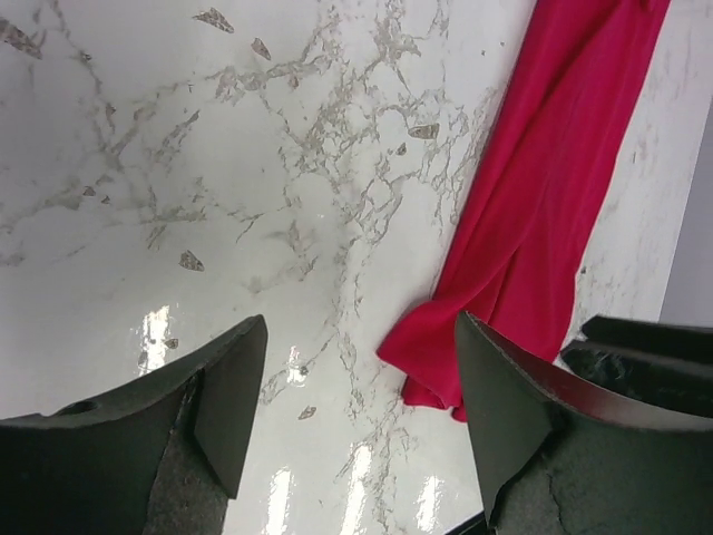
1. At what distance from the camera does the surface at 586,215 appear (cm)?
40.6
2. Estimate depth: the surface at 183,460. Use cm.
8.3
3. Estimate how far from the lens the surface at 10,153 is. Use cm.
13.0
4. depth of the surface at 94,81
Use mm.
140
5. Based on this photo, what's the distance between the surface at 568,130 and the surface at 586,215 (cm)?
9.8
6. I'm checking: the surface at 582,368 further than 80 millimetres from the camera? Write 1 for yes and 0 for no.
1
